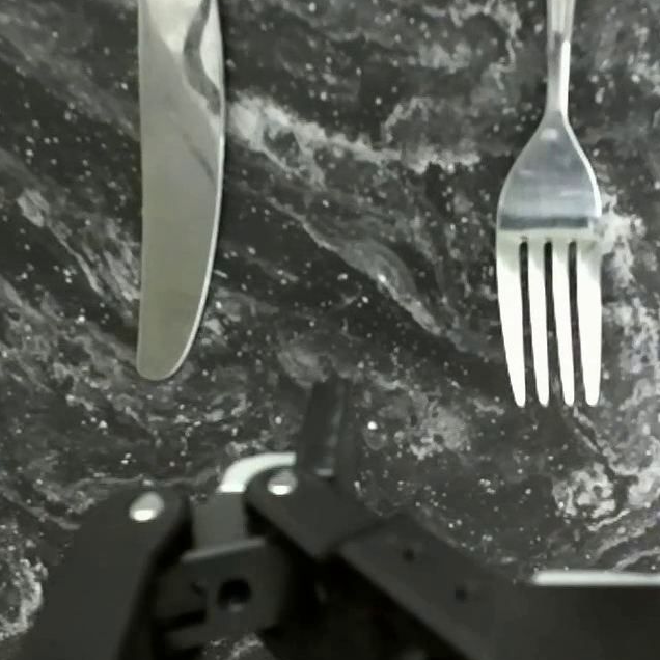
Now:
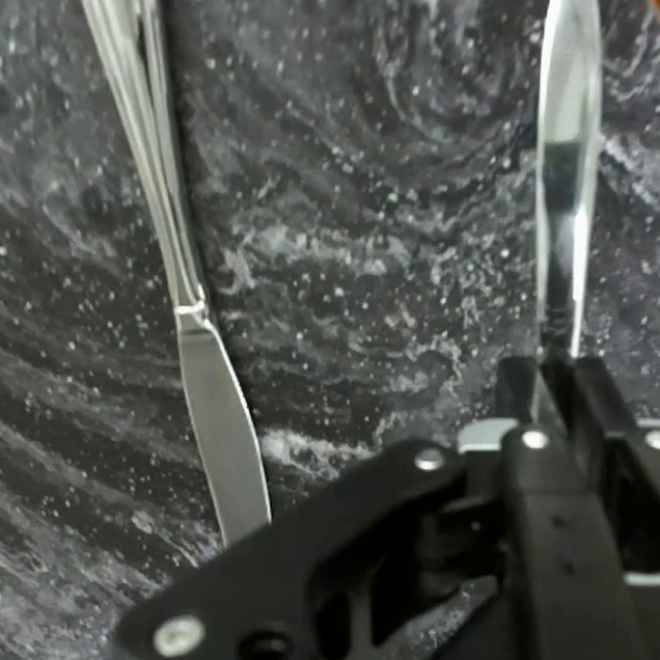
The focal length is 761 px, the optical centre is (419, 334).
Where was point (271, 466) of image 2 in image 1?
[233, 151]
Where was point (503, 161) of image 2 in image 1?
out of view
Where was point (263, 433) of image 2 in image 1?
[233, 99]
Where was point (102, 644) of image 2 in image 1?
out of view
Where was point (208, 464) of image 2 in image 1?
[146, 126]
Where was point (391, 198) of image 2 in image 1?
out of view
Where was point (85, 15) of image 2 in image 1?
out of view
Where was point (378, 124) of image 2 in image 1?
out of view
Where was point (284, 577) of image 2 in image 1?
on the gripper
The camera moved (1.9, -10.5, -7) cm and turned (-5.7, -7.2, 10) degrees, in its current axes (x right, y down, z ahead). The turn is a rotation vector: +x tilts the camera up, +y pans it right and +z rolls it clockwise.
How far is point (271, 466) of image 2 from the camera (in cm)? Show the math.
In image 1: (233, 151)
Lens distortion: small
Without the rotation = (233, 151) rotated by (5.7, 7.2, -10) degrees = (292, 102)
Disparity in y = 102 - 466 = -364 px
Pixels from centre = 102 - 334 = -232 px
Depth = (focal length × move down - pixels from centre × move ahead) / disparity = (761 × (-10.5) - (-232) × (-7)) / (-364) = (-7990.5 - 1624) / (-364) = -9614.5 / (-364) = 26.4 cm
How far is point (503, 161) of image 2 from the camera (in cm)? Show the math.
In image 1: out of view, so can't triangulate
Estimated depth ≈ 22.2 cm
